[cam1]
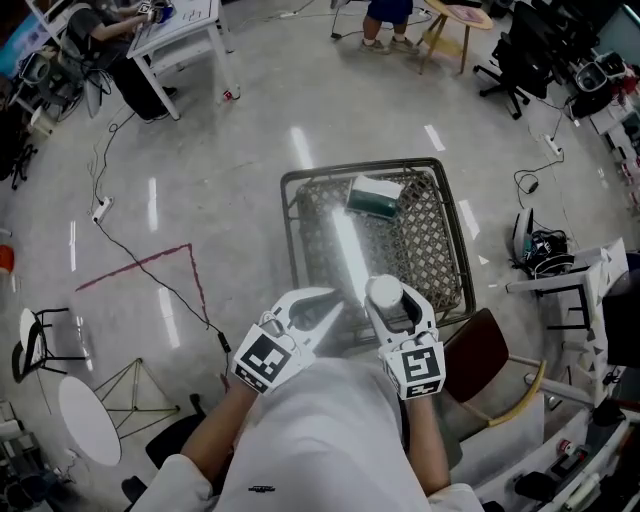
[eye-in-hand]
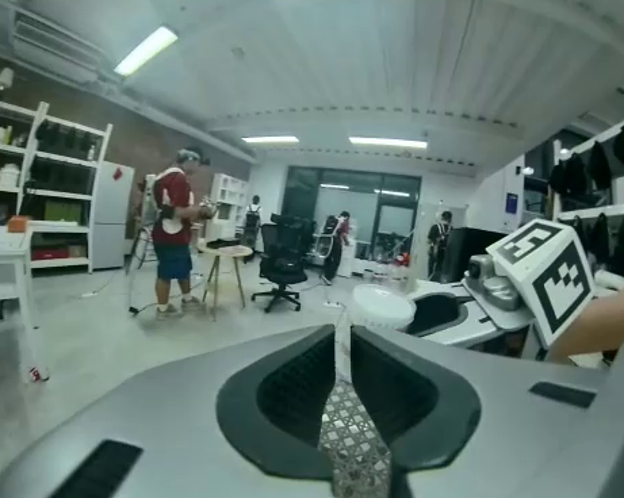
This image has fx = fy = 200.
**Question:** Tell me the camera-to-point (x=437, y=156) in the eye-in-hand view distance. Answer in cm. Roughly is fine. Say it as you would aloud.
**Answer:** Three hundred forty-four centimetres

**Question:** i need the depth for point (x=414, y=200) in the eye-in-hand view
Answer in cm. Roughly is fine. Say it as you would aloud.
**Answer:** Four hundred twenty-seven centimetres

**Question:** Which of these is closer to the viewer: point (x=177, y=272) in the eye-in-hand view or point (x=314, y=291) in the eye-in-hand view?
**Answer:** Point (x=177, y=272) in the eye-in-hand view

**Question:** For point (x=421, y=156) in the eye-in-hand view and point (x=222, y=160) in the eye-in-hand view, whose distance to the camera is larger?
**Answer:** Point (x=222, y=160) in the eye-in-hand view

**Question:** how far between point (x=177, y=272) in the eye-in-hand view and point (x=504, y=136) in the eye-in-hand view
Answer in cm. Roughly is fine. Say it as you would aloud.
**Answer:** Four hundred twelve centimetres

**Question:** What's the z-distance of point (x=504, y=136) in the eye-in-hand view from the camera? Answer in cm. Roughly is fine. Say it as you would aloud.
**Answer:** One hundred seventy-five centimetres

